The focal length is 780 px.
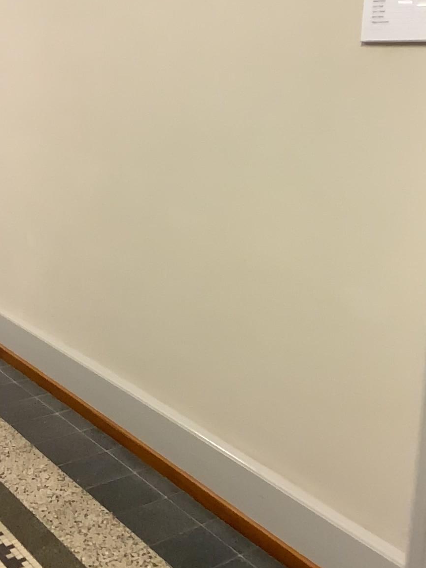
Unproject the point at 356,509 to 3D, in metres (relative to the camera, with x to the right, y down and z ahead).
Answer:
(0.40, 0.62, 2.19)

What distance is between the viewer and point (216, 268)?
101 inches

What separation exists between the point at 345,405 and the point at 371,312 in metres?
0.29

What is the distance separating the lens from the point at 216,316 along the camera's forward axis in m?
2.60

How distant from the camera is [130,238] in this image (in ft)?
9.70

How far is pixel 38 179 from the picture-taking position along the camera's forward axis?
3.49 meters

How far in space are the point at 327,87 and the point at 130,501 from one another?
1497mm

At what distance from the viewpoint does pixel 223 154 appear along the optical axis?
96.4 inches

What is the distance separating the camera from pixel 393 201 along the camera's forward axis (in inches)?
76.2

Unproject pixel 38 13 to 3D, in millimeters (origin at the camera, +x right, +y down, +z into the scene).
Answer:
(-738, -1146, 3307)

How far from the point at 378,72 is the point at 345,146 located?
0.22m

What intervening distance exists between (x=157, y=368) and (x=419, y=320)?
1261mm

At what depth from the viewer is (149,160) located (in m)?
2.78

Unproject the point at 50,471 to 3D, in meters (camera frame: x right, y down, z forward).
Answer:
(-0.57, 0.65, 2.84)

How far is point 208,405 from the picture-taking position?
8.91ft

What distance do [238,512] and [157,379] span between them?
2.06 ft

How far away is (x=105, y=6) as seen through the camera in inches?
114
